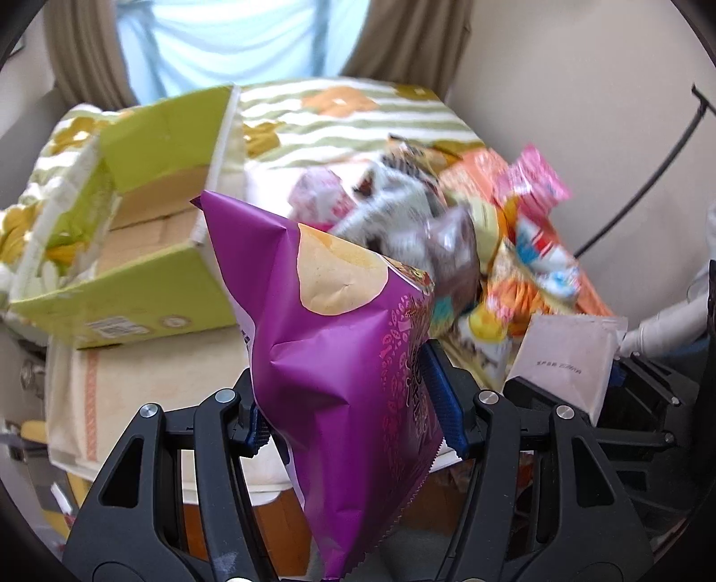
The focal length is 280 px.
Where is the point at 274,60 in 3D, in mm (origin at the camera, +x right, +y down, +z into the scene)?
(-423, -1090, 1024)

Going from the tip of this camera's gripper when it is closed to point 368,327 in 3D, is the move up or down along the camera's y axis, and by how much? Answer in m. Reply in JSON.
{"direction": "up", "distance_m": 0.021}

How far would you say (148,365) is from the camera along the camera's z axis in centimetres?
21.2

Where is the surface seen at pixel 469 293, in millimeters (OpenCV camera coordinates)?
(107, 16, 253)

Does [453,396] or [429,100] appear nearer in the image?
[453,396]

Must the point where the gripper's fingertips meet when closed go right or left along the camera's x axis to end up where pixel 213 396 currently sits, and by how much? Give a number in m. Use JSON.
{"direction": "left", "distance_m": 0.046}

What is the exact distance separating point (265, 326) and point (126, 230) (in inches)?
15.46

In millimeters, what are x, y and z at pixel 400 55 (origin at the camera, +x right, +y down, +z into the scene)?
(216, -1130, 1065)

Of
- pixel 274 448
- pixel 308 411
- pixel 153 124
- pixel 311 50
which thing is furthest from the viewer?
pixel 311 50

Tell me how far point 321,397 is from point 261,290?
1.43 inches

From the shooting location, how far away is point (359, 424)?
66 millimetres

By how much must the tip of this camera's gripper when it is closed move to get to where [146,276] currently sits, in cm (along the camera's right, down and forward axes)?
(-15.2, -3.4, 2.5)

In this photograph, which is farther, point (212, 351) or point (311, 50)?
point (311, 50)

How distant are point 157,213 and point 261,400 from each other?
0.386 m

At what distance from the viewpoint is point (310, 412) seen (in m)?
0.068

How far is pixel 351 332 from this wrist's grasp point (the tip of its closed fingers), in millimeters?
60

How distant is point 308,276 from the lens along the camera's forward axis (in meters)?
0.076

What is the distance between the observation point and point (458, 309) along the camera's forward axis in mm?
258

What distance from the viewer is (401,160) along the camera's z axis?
0.326 metres

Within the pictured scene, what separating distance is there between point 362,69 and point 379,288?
1509 mm

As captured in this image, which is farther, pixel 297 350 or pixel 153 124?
pixel 153 124

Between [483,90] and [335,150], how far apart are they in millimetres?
830

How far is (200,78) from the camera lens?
973 mm

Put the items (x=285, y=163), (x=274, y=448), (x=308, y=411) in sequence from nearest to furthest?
(x=308, y=411) < (x=274, y=448) < (x=285, y=163)

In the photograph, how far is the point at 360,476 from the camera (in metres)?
0.064

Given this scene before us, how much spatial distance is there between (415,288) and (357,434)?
2.02 inches

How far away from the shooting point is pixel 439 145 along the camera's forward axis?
2.723 ft
